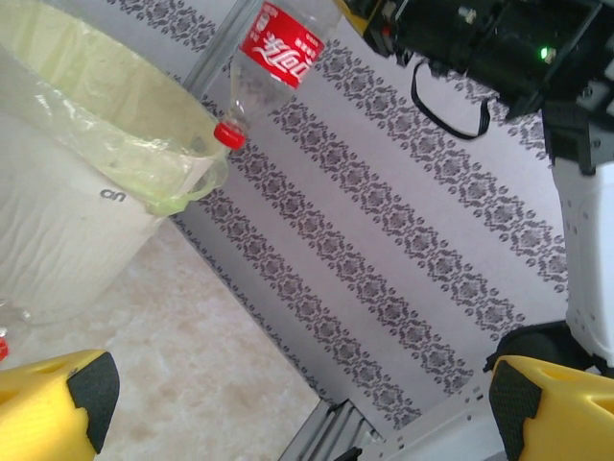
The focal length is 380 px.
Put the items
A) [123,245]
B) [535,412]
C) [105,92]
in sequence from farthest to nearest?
[105,92], [123,245], [535,412]

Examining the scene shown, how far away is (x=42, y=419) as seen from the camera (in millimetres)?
69

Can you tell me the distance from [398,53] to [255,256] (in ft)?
1.974

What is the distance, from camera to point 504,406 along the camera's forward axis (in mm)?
89

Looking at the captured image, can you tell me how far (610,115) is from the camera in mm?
249

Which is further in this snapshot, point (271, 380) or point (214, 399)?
point (271, 380)

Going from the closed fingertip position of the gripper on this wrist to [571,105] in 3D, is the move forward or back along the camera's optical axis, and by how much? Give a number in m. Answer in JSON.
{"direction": "forward", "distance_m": 0.162}

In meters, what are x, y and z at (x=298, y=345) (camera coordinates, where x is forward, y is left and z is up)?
(0.822, 0.004, -0.243)

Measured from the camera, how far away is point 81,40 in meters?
0.472

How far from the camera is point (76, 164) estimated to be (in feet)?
1.082

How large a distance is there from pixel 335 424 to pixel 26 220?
0.601m

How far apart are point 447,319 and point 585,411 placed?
0.682 meters

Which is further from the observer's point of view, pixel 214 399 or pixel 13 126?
pixel 214 399

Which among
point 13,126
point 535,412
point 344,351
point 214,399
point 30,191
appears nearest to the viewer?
point 535,412

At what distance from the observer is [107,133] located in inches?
12.48

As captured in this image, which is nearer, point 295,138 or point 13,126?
point 13,126

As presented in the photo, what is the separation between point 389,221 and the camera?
2.376ft

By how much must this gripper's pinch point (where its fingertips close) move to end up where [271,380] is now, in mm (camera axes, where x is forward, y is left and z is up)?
(580, 54, -228)

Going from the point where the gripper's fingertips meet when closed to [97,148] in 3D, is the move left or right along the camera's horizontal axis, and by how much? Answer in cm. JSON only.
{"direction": "left", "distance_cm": 17.6}

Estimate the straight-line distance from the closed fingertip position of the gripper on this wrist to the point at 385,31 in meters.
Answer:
0.275

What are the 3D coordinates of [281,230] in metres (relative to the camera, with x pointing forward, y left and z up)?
(0.819, 0.041, 0.006)

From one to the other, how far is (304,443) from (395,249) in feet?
1.235

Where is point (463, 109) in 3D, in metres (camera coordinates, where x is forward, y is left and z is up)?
(0.655, -0.285, 0.217)

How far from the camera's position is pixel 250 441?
1.805 ft

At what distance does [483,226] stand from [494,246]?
40 millimetres

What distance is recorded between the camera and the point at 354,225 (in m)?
0.753

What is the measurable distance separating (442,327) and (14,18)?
760 mm
